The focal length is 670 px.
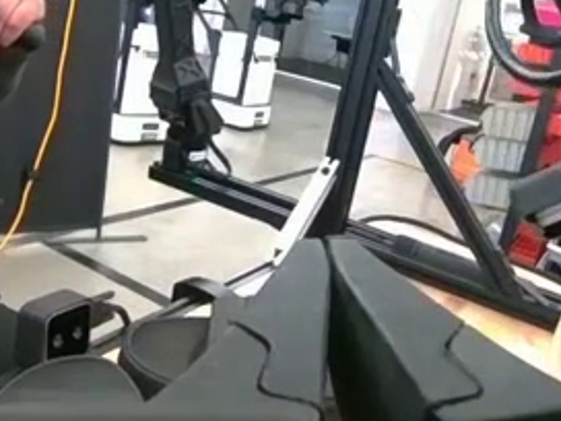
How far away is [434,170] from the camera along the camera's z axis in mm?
728

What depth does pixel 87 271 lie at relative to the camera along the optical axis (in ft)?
7.23

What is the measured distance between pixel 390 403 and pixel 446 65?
465.0cm

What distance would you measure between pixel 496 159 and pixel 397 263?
1.94 meters

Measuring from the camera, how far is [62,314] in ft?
1.45

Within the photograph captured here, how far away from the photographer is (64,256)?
2267mm

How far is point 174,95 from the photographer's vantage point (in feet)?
2.83

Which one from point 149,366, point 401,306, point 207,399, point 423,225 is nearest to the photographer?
point 207,399

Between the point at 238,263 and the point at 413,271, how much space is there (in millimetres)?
1822

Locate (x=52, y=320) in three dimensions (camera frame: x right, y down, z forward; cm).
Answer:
(-14.8, 7.1, 43.3)

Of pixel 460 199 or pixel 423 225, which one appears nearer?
pixel 460 199

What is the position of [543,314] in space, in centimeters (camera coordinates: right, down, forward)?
(26.7, 10.5, 69.7)

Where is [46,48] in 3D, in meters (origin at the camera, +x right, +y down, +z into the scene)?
(-0.751, -0.518, 2.063)

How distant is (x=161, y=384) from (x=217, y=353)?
396mm

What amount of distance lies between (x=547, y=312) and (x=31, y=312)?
0.51 metres

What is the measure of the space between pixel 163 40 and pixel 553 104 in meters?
1.83

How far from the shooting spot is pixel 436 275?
73.1cm

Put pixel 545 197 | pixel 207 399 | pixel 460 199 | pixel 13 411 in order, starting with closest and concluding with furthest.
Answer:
pixel 13 411 → pixel 207 399 → pixel 545 197 → pixel 460 199

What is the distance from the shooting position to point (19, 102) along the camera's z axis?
79.89 inches

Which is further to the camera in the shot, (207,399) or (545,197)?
(545,197)

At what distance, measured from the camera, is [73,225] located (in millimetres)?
2392

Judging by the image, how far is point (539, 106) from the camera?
234.9 cm

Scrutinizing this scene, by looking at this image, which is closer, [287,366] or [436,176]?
[287,366]
